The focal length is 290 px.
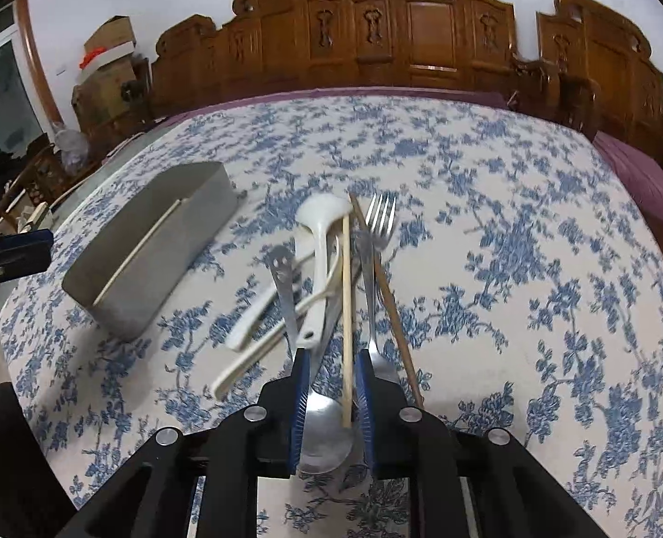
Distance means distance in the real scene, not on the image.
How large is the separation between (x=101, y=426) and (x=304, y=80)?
1433mm

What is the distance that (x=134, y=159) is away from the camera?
611 mm

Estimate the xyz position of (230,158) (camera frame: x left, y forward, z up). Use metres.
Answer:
(0.161, 0.426, 0.180)

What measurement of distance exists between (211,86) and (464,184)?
5.439ft

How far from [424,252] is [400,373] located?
105 millimetres

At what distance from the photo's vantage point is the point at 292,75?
1.164m

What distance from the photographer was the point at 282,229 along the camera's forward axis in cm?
27.5

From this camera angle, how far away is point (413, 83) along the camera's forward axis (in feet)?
3.262

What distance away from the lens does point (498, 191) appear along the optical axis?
27.4 centimetres

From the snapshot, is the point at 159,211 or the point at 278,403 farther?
the point at 159,211

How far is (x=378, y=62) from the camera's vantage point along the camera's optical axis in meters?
0.997

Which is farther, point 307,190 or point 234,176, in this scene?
point 234,176

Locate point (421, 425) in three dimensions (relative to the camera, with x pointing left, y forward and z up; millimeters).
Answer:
(-25, 70, -44)

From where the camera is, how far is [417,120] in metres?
0.433

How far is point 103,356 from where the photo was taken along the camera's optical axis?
0.202m

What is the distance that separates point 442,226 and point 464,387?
0.146m

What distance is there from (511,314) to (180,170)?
0.387 meters

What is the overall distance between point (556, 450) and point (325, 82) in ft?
4.652

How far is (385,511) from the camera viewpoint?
0.110m

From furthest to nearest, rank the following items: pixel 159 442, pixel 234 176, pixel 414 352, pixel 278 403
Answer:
pixel 234 176 → pixel 414 352 → pixel 278 403 → pixel 159 442

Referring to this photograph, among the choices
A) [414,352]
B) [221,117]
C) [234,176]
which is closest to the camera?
[414,352]

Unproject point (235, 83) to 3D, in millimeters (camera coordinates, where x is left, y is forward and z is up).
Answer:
(520, 1284, 1024)

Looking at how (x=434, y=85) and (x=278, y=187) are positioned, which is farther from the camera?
(x=434, y=85)
